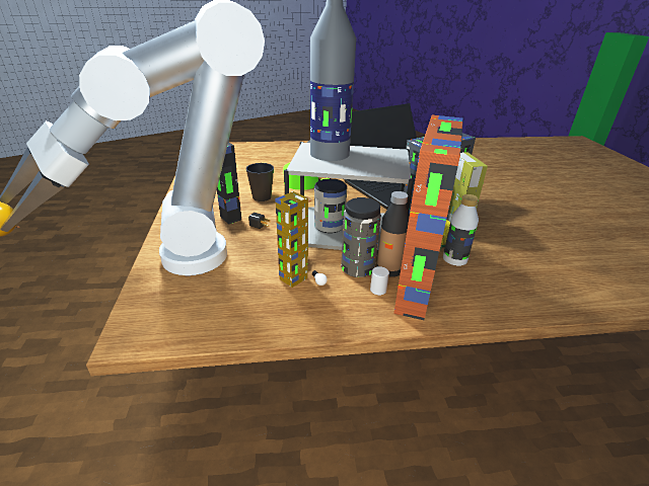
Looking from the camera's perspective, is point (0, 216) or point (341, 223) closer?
point (0, 216)

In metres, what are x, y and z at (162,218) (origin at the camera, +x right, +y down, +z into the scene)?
(-0.307, -0.047, 0.751)

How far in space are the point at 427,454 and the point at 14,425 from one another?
4.408 ft

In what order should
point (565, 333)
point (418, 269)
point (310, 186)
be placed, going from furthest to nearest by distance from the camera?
point (310, 186), point (565, 333), point (418, 269)

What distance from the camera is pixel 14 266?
2012mm

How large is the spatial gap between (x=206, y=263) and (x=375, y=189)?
0.544m

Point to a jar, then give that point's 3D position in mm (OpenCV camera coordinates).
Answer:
[360,236], at (68, -12, 743)

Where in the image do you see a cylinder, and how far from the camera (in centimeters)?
[379,280], 74.0 centimeters

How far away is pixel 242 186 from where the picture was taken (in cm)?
115.2

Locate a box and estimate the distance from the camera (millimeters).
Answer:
[229, 188], 926 millimeters

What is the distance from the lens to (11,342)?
5.224ft

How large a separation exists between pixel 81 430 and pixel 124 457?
0.631ft

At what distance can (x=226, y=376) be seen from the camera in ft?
4.858

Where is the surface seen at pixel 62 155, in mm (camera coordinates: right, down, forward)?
(-425, -142, 641)

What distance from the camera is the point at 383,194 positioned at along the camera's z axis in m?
1.102

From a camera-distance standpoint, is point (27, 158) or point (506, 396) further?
point (506, 396)

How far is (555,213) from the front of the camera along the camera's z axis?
3.477 ft

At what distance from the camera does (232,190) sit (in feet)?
3.065

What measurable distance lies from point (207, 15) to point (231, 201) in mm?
439

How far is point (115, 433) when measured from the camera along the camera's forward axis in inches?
50.46
